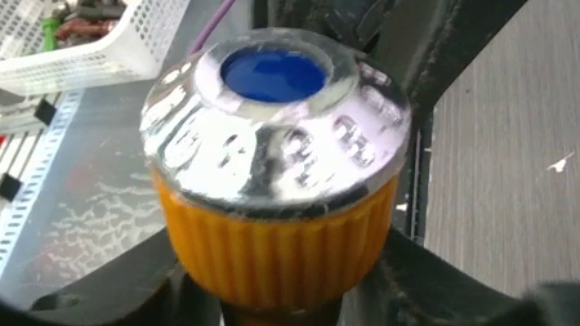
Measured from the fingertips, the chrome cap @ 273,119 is 7.7 centimetres away.
